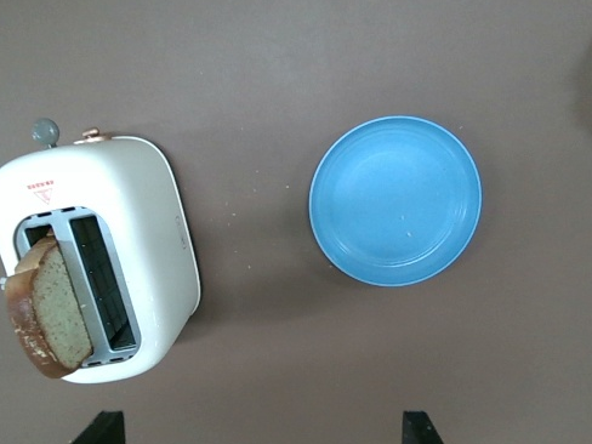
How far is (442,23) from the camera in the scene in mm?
522

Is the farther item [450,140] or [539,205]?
[539,205]

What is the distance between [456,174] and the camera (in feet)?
1.782

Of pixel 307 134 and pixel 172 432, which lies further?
pixel 172 432

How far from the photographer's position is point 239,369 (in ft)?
2.006

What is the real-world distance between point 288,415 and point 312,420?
3.4 cm

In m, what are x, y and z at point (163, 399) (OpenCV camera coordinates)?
(-0.179, 0.240, 0.622)

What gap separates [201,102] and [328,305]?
0.287m

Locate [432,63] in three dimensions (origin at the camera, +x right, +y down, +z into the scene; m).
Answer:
(0.152, -0.176, 0.531)

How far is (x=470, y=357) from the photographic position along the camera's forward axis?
0.606 m

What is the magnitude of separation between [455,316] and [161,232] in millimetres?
376

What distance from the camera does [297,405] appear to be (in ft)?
2.042

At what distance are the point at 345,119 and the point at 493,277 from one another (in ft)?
0.881

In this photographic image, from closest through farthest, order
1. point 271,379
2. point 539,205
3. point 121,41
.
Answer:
point 121,41 → point 539,205 → point 271,379

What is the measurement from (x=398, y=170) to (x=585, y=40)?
0.247 m

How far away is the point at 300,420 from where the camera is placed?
0.627 metres

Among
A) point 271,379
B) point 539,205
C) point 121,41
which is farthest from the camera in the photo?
point 271,379

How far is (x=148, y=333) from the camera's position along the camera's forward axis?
0.428 m

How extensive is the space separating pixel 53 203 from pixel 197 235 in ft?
0.640

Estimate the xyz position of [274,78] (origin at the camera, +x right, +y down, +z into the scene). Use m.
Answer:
(-0.024, -0.161, 0.535)

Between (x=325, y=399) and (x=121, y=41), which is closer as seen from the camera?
(x=121, y=41)

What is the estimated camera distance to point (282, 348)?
1.985 feet

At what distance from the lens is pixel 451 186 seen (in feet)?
1.796
